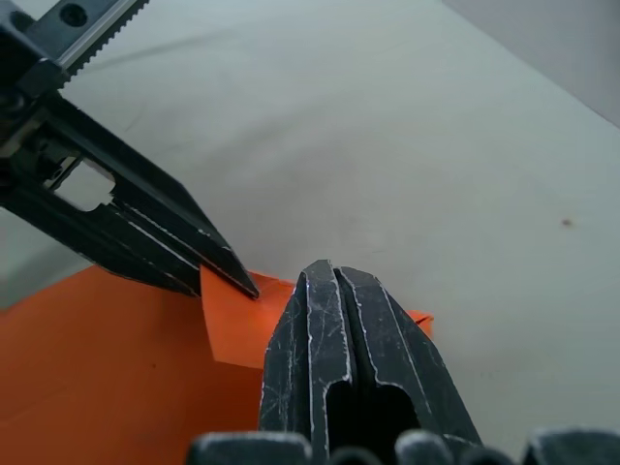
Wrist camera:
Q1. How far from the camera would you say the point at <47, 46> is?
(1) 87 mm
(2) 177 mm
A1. (1) 87 mm

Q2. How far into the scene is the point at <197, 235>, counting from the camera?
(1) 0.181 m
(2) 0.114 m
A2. (2) 0.114 m

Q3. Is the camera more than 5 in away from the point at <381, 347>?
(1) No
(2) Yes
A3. (1) No

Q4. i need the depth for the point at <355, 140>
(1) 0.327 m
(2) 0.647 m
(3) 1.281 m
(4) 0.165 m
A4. (4) 0.165 m

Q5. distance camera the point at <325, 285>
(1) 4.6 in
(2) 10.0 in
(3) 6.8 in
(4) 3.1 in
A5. (4) 3.1 in

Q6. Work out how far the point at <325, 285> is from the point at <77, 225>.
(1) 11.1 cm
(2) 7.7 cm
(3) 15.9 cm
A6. (2) 7.7 cm

